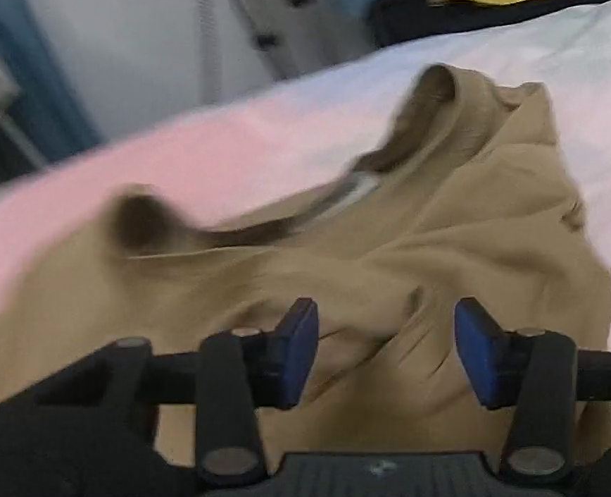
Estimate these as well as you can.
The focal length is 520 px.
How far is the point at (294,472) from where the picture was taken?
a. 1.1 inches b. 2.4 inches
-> b
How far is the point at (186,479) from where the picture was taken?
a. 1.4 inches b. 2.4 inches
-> b
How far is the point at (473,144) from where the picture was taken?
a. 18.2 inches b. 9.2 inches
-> b
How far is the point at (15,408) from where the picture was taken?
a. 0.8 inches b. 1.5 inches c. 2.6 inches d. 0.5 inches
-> c
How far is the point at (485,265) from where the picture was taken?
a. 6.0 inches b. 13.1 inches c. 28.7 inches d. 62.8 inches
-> a
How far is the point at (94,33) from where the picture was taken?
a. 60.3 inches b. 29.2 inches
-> a
